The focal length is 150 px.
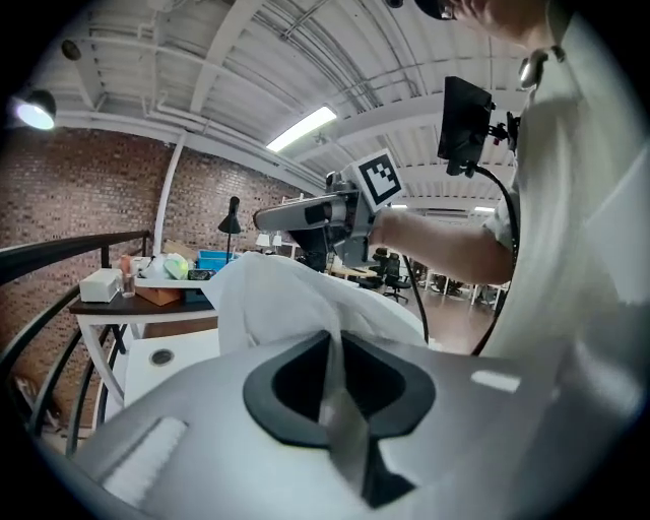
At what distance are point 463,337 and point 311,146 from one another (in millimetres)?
4024

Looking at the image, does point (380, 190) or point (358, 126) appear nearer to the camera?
point (380, 190)

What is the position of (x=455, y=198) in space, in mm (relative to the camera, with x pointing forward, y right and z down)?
(3411, 3483, -1606)

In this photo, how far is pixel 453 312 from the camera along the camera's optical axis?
9.586 ft

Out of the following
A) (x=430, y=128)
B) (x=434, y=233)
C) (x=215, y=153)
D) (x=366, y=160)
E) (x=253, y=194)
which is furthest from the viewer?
(x=253, y=194)

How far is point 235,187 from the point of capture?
2.376m

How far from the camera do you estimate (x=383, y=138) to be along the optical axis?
2119mm

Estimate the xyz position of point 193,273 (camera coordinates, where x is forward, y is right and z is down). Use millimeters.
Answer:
(555, -608, 77)

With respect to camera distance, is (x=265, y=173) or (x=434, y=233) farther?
(x=265, y=173)

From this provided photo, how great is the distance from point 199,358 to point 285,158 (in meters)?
3.073

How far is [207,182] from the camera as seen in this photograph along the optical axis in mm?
2004

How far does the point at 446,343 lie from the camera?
1690 millimetres

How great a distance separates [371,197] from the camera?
0.171 m

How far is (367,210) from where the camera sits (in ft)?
0.585

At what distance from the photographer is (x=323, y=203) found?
0.172 meters

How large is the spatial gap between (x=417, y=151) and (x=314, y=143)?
6.053 feet

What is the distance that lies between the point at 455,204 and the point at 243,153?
5203 mm
